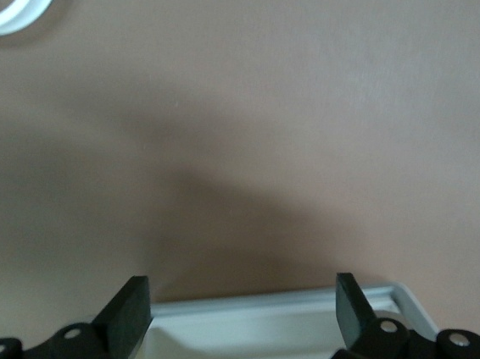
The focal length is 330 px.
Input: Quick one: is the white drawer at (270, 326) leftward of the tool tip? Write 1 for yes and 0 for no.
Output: 0
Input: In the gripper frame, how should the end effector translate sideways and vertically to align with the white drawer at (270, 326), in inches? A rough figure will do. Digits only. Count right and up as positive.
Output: 1, -5
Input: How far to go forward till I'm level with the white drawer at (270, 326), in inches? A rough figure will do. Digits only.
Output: 6
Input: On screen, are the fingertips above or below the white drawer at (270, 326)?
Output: above
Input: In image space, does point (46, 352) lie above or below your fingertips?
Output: below
